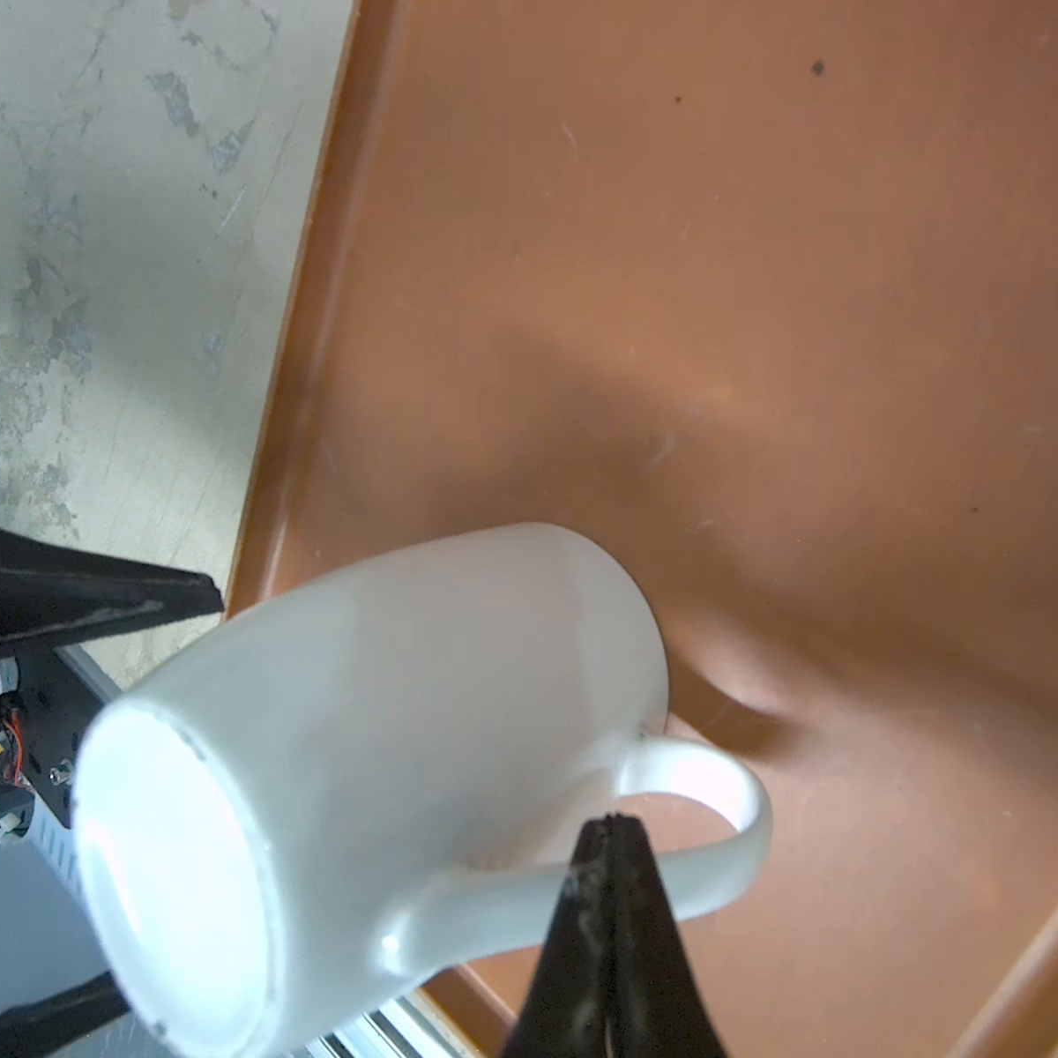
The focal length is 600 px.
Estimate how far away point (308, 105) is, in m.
0.208
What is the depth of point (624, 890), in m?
0.076
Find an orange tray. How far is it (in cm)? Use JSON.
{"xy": [953, 321], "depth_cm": 12.5}
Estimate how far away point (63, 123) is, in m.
0.278
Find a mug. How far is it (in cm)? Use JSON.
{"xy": [342, 784], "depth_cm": 8.6}
